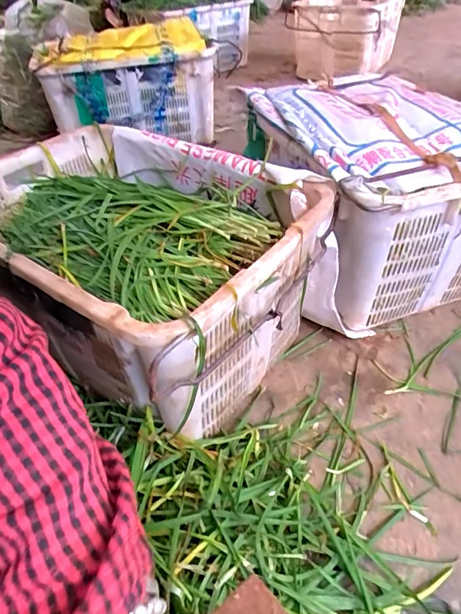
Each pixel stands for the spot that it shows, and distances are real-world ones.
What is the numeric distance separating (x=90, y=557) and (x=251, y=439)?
55.5 cm

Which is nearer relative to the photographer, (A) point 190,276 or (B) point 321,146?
(A) point 190,276

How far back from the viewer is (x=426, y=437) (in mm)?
801

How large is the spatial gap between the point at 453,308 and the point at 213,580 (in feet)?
2.68

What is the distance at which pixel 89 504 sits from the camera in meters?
0.27

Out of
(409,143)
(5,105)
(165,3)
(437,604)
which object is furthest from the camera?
(165,3)

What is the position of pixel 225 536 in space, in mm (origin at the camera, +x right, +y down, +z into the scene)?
(-7, 317, 597)

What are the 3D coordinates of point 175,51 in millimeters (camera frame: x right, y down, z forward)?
(-190, -884, 1496)

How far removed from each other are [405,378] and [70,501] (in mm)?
790

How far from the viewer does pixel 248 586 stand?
36.0 centimetres

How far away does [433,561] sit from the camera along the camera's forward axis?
638 millimetres

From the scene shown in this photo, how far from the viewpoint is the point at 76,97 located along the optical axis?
4.881ft

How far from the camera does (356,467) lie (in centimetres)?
75.6

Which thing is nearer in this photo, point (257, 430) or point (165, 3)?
point (257, 430)

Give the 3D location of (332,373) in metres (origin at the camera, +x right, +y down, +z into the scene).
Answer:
(0.216, 0.140, 0.912)

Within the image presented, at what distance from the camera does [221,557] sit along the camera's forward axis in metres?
0.58

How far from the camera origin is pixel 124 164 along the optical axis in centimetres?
103.8

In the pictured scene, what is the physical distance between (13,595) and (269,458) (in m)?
0.57

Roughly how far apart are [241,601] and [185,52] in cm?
161.4

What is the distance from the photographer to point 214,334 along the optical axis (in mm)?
618

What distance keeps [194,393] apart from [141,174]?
603 mm

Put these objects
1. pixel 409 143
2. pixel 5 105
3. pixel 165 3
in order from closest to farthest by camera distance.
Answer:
pixel 409 143, pixel 5 105, pixel 165 3
